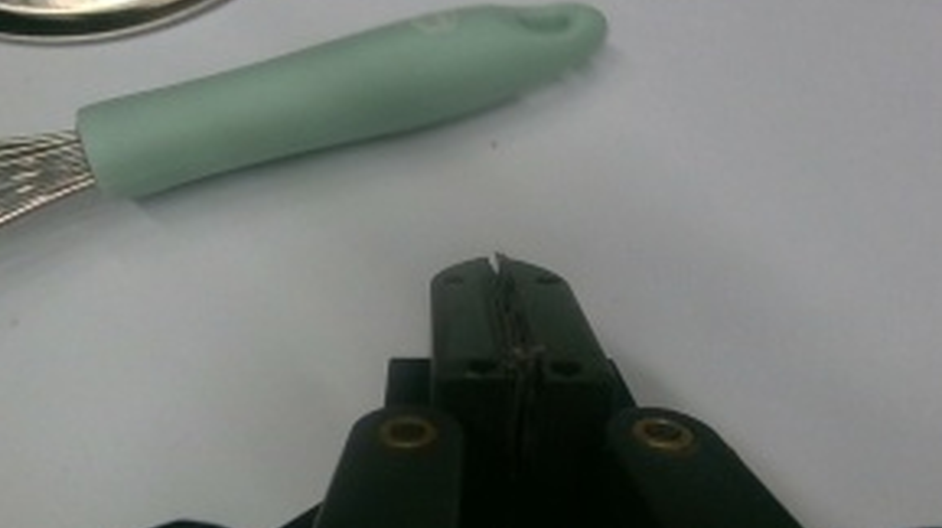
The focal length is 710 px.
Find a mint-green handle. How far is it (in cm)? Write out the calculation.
Location: (431, 70)
Edge pixels: (85, 155), (603, 26)
Size in pixels = sqrt((603 - 85)^2 + (155 - 26)^2) = 534 px
Actual size ≈ 13.0 cm
Depth = focal length * actual size / size in pixels = 710 * 13.0 / 534 = 17.3 cm
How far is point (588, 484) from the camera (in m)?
0.079
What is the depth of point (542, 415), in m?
0.078
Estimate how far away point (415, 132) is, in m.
0.180
